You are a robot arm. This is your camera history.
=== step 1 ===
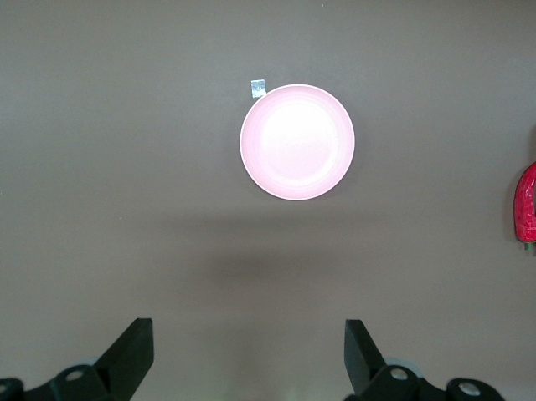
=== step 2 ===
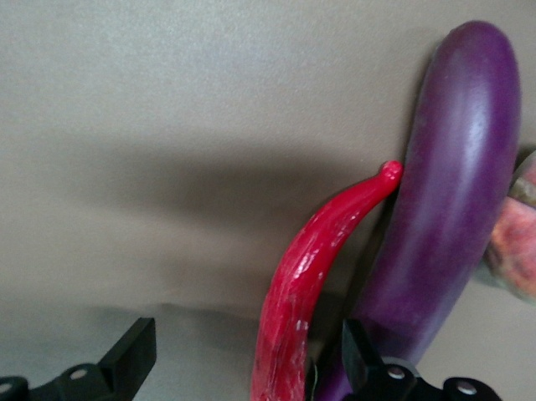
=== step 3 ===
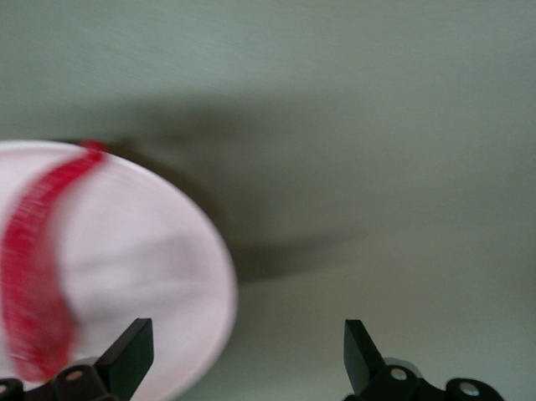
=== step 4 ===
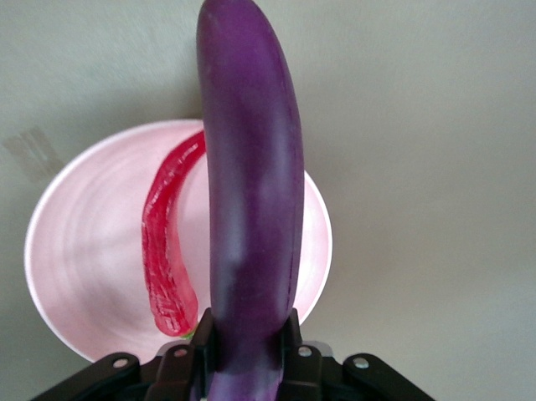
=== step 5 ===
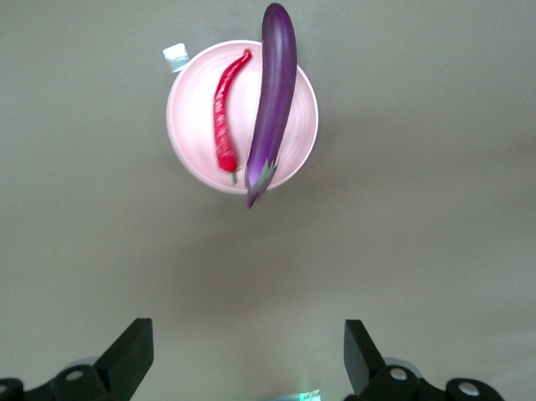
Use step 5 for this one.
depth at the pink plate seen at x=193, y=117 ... 17.3 inches
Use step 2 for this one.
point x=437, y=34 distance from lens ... 5.6 inches
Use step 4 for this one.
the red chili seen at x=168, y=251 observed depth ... 8.7 inches
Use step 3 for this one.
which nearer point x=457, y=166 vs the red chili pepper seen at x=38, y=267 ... The red chili pepper seen at x=38, y=267
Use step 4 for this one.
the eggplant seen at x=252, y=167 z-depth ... 4.6 inches
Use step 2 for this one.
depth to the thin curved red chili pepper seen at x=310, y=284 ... 6.0 inches
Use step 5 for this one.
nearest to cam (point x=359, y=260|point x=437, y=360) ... Point x=359, y=260
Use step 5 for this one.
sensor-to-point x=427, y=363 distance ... 24.9 inches
